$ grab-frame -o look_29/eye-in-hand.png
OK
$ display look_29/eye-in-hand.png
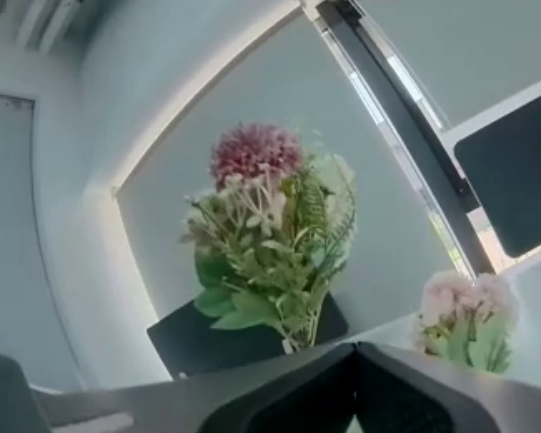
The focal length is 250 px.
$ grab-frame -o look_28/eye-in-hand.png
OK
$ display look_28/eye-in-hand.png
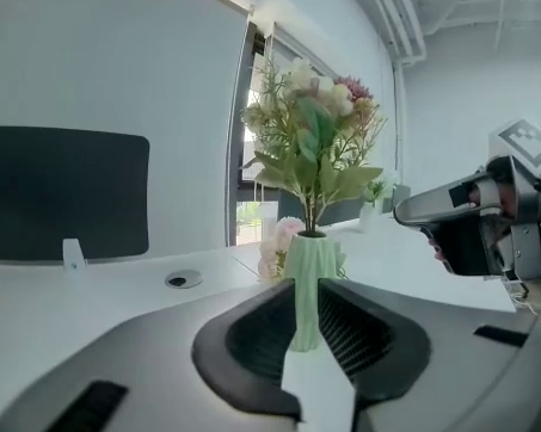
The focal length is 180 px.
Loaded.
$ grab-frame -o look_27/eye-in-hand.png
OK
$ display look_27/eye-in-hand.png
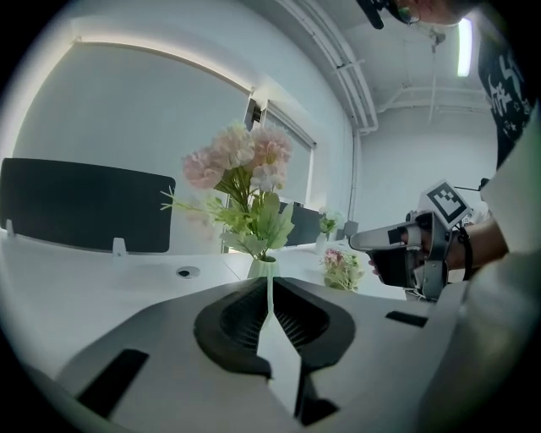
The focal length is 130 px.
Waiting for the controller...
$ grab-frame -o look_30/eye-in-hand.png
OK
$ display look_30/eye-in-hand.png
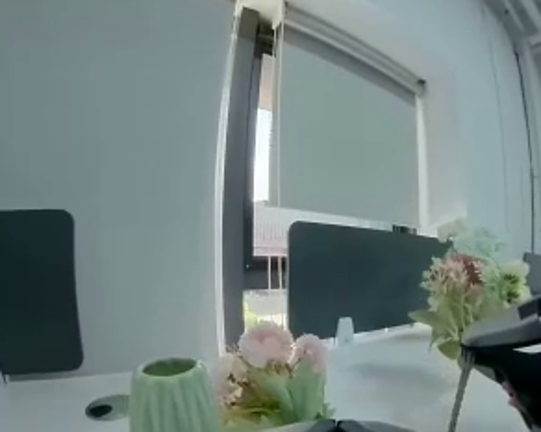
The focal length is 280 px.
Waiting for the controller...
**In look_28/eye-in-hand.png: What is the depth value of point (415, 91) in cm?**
approximately 151.5 centimetres

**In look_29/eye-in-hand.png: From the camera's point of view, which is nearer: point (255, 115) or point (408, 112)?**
point (408, 112)

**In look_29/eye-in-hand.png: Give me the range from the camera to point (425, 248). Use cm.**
approximately 53.0 centimetres

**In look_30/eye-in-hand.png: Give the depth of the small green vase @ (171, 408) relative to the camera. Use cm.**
approximately 11.1 centimetres

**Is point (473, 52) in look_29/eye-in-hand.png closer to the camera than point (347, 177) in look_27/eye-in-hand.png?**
yep

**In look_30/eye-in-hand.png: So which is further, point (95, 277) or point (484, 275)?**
point (95, 277)

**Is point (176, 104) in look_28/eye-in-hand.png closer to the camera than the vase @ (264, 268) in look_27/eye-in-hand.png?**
nope

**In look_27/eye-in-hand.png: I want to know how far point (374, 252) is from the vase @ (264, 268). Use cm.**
approximately 17.7 centimetres

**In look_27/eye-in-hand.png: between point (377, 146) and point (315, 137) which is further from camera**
point (377, 146)

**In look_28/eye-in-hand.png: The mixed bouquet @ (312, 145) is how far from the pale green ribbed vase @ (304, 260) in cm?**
approximately 9.8 centimetres

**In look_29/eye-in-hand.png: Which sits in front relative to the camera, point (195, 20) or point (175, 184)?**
point (195, 20)

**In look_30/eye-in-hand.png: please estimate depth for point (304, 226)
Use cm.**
approximately 52.5 centimetres

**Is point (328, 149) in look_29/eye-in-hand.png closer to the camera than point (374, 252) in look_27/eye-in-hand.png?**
nope

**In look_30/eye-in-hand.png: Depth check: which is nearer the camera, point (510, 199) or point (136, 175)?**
point (136, 175)

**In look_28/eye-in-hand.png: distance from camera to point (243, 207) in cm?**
approximately 81.8 centimetres

